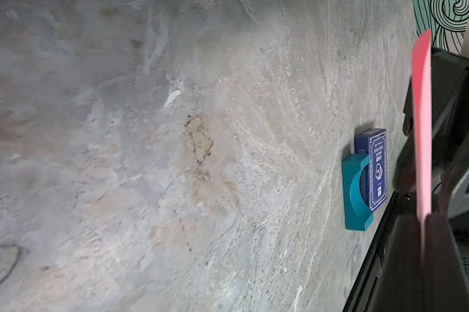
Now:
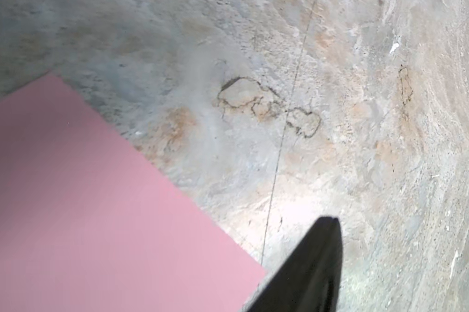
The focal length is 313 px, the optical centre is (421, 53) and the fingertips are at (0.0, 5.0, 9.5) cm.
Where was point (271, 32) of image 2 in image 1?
out of view
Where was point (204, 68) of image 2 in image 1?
out of view
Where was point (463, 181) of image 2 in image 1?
[303, 210]
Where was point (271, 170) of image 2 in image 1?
out of view
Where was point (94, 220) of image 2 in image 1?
out of view
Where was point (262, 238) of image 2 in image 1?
out of view
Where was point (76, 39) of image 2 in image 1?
out of view
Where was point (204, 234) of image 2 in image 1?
out of view
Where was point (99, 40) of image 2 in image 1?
out of view
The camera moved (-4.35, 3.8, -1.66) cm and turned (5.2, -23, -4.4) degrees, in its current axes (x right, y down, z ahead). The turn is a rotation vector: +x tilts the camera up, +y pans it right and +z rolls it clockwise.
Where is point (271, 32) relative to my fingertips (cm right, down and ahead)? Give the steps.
Match in image 1: out of view, so can't triangulate
Depth ~ 16.2 cm
Right of the camera = (x - centre x) * depth / focal length = (271 - 421) * 16.2 / 313 = -7.8 cm
Down from the camera = (y - centre y) * depth / focal length = (32 - 53) * 16.2 / 313 = -1.1 cm
From the fingertips = (right, down, depth) - fingertips = (-7.8, -1.1, 16.2) - (0.0, 5.0, 9.5) = (-7.8, -6.1, 6.7) cm
Is that point where the fingertips would close? no
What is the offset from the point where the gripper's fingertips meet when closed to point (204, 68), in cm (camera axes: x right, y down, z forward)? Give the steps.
Match in image 1: out of view, so can't triangulate
Depth ~ 13.8 cm
Right of the camera = (x - centre x) * depth / focal length = (204 - 421) * 13.8 / 313 = -9.6 cm
Down from the camera = (y - centre y) * depth / focal length = (68 - 53) * 13.8 / 313 = 0.7 cm
From the fingertips = (right, down, depth) - fingertips = (-9.6, 0.7, 13.8) - (0.0, 5.0, 9.5) = (-9.6, -4.3, 4.3) cm
Is that point where the fingertips would close? no
